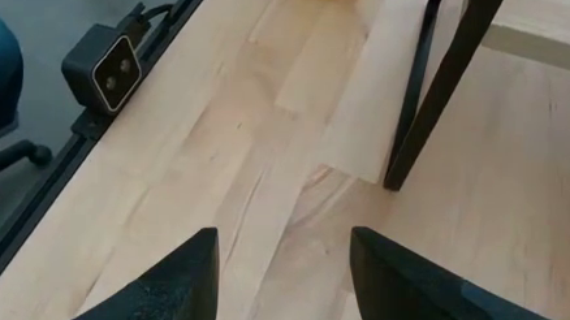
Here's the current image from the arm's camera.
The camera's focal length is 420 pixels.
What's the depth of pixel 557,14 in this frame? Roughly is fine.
approximately 18cm

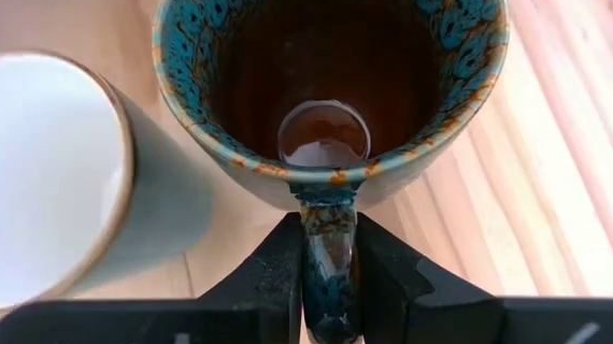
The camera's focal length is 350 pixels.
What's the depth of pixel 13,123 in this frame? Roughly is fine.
approximately 13cm

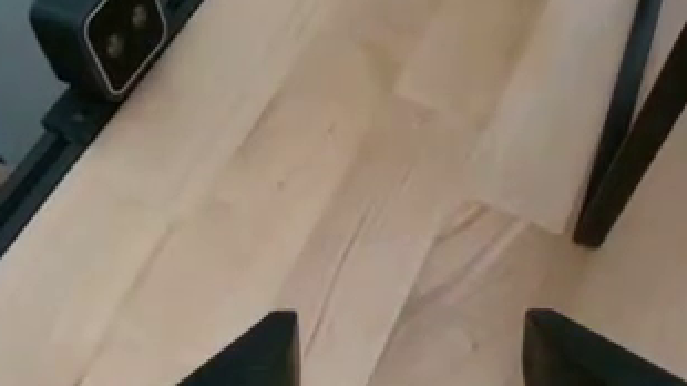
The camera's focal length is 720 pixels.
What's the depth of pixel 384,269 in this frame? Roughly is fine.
approximately 29cm

